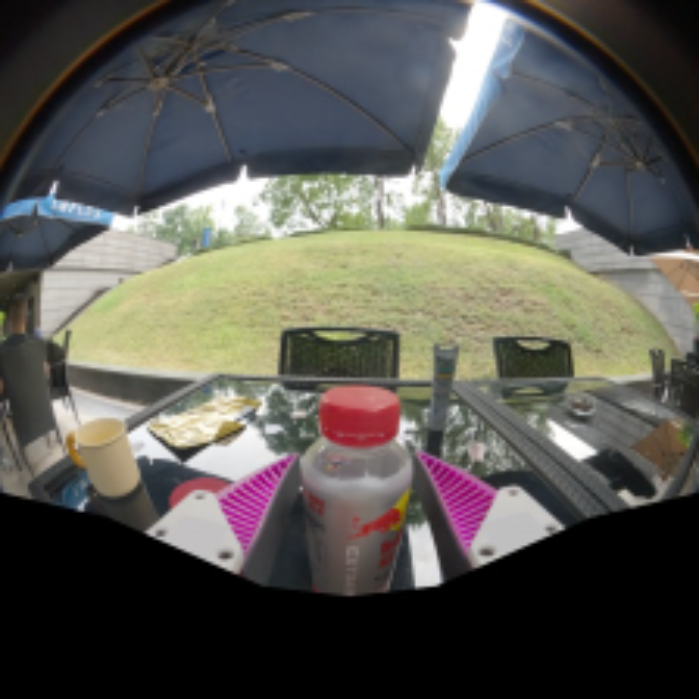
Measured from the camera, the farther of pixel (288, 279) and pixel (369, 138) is pixel (288, 279).
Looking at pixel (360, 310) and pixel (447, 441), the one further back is pixel (360, 310).
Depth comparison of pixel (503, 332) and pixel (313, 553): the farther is pixel (503, 332).
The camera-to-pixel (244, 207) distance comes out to 14.5 ft.
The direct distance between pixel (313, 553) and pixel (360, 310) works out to 11.9 ft.
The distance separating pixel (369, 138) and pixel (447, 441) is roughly 6.1 ft.
